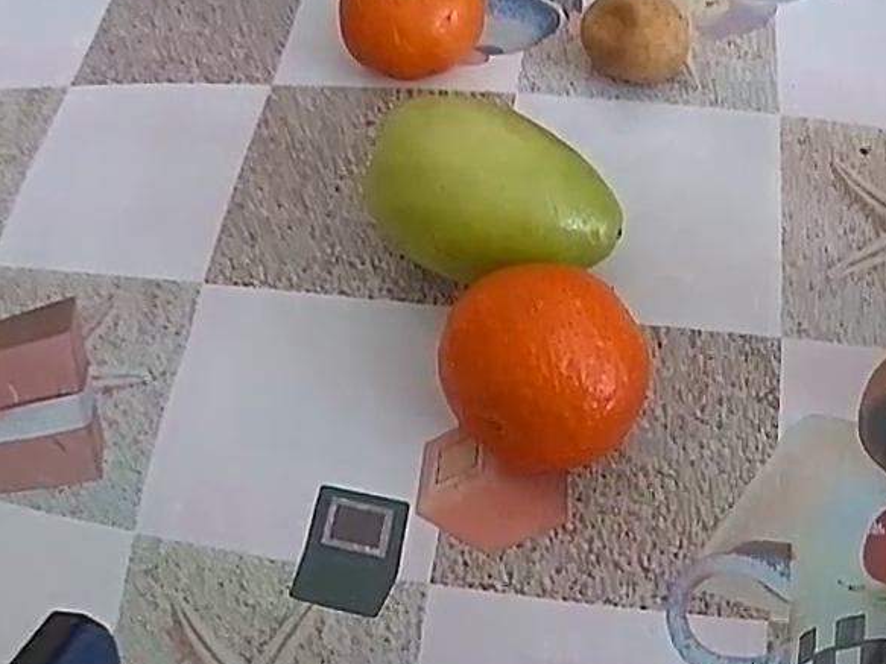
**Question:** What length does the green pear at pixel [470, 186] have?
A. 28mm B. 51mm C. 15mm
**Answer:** B.

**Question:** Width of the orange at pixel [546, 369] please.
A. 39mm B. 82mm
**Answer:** A.

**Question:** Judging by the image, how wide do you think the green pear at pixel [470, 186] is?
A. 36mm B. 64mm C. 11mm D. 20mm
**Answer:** A.

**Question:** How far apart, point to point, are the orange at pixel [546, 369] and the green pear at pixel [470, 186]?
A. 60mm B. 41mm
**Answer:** B.

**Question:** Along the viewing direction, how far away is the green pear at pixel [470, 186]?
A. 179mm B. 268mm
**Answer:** A.

